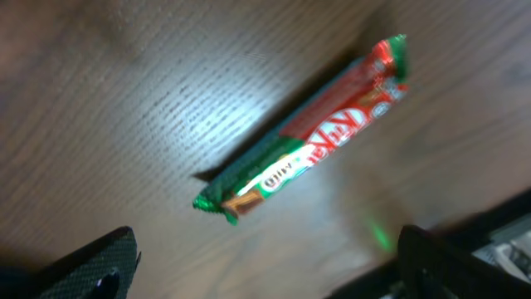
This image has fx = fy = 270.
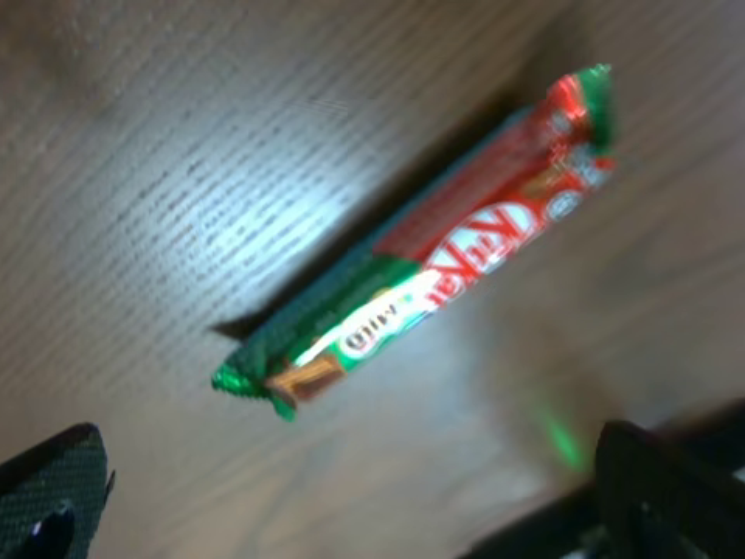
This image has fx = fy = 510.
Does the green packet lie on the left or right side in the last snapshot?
Right
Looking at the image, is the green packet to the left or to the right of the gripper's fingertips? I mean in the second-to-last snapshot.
Right
